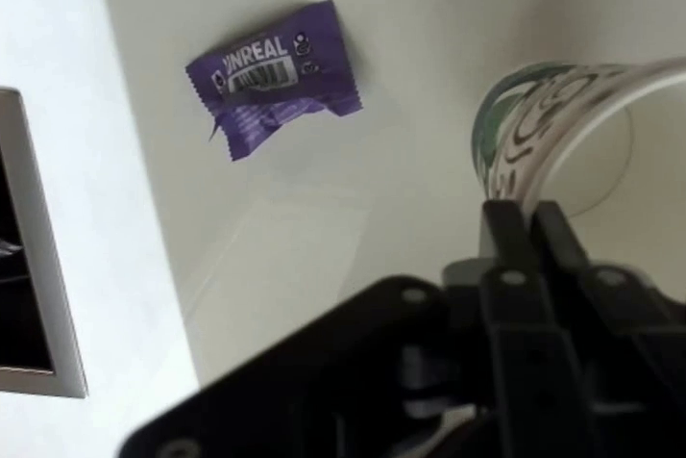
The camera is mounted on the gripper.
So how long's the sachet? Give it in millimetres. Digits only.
69
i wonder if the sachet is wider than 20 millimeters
yes
